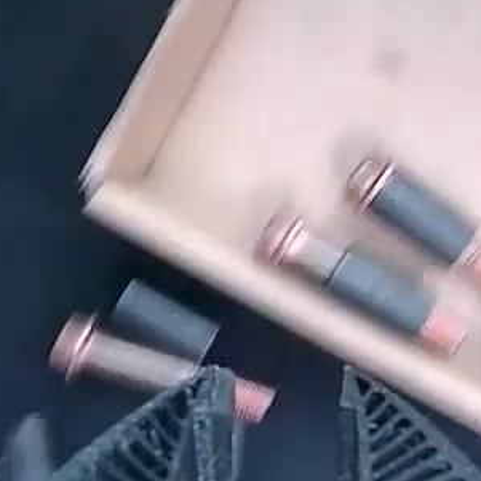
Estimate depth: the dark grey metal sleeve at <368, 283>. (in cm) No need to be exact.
Somewhere near 24 cm.
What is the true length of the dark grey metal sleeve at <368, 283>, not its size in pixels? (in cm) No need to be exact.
Approximately 4 cm.
